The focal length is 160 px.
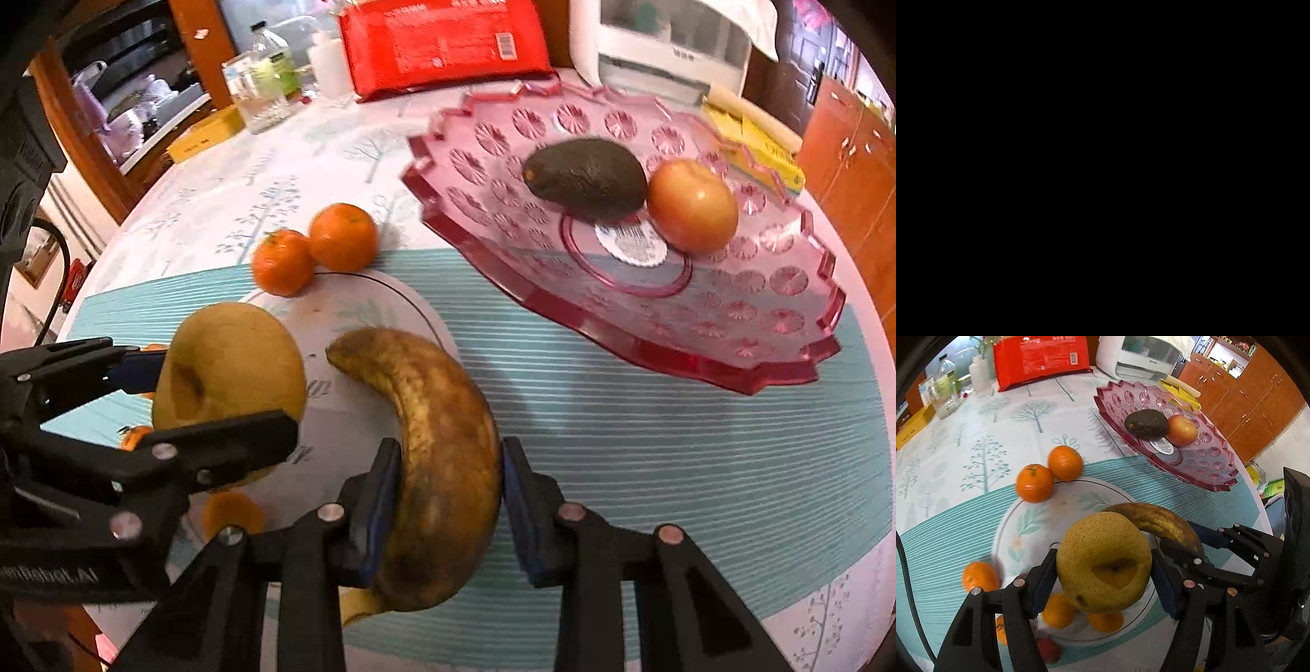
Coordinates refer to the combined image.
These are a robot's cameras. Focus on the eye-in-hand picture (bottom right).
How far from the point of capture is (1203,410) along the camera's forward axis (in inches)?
52.30

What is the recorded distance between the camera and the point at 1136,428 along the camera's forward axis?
22.6 centimetres

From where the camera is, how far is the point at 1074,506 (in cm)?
18.8

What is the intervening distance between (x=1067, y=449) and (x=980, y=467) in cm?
14.2

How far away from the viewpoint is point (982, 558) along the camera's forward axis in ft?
0.453

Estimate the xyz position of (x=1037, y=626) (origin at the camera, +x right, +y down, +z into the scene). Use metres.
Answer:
(-0.068, 0.122, 0.126)

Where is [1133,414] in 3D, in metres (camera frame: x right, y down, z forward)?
(0.051, -0.157, 0.220)

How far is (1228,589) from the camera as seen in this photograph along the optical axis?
0.210 ft

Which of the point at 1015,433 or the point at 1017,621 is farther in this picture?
the point at 1015,433

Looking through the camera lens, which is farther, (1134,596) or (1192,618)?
(1134,596)

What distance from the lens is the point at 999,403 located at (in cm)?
24.2

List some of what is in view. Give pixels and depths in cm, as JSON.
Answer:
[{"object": "yellow pear", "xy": [1104, 562], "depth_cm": 8.9}, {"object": "desk", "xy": [973, 444], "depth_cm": 19.1}]

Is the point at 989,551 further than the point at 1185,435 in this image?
No

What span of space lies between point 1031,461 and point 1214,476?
0.285 metres

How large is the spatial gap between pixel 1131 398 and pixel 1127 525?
287 millimetres

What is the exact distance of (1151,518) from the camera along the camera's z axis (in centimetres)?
15.4

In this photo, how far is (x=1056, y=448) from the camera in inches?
6.77

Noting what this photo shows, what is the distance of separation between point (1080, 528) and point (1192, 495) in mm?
227
